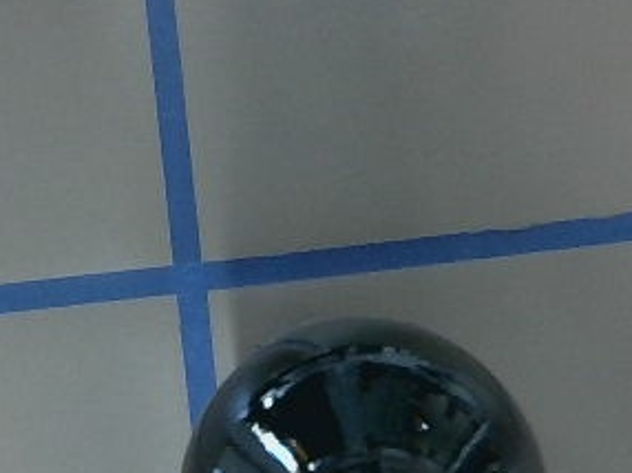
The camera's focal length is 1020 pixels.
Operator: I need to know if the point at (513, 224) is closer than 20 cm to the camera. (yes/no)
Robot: No.
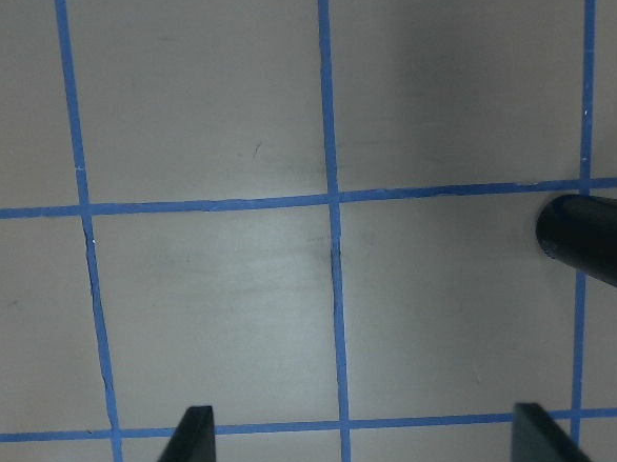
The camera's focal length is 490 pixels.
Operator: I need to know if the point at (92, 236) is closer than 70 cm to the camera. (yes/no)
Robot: Yes.
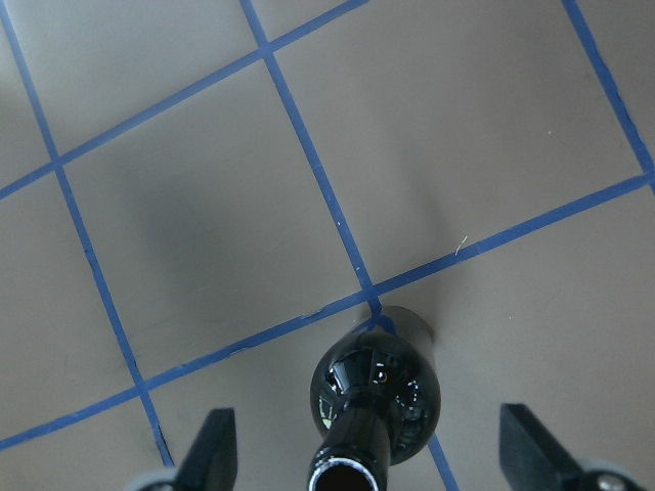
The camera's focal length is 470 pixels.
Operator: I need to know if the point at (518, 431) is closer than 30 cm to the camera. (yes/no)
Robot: Yes.
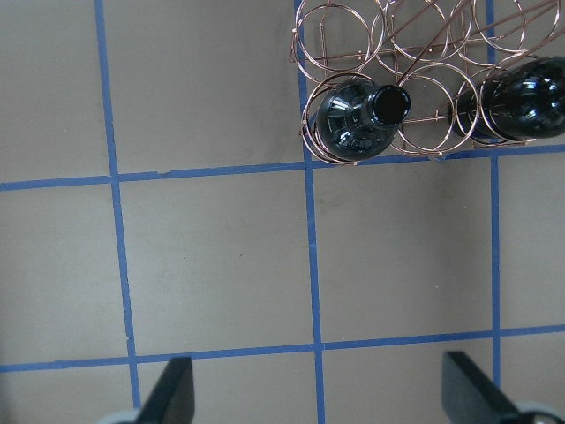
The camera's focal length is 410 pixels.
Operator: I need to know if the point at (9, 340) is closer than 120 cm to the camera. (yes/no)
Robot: Yes.
